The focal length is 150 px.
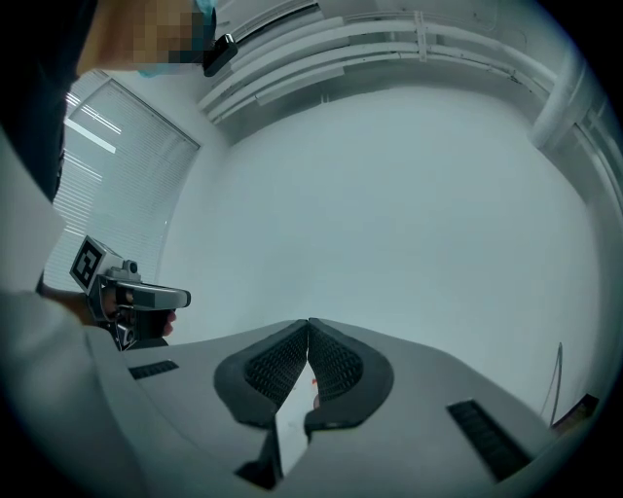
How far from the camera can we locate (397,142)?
65.6 centimetres

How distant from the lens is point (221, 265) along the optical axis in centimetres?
88.3

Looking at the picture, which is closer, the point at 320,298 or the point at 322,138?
the point at 320,298

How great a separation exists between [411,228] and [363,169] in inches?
15.18

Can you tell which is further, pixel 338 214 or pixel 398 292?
pixel 338 214

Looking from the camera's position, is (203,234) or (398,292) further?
(203,234)

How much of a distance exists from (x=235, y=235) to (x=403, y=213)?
3.154ft

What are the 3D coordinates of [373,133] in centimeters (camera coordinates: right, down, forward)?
(37.9, -69.3, 72.7)

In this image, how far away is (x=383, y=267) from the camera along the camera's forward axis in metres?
0.555

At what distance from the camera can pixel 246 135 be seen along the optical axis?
1296 millimetres

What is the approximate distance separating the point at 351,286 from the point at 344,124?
3.397ft

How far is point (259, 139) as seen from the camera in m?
1.160

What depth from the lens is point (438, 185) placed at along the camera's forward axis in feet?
1.746

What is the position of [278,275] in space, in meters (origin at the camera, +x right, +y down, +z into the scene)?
(-0.158, 0.141, 0.702)

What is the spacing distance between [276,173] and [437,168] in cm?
94.0

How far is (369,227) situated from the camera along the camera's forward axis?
0.614m

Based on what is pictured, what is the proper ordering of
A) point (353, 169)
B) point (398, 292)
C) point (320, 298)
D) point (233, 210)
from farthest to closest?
point (233, 210)
point (353, 169)
point (320, 298)
point (398, 292)

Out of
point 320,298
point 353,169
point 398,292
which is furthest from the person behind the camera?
point 353,169

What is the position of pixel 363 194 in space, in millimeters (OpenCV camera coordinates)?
(251, -255, 661)

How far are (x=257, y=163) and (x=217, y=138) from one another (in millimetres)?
829

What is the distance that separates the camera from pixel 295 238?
726 mm

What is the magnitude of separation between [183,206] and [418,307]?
1672 millimetres

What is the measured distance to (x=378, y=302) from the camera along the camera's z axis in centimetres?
52.9
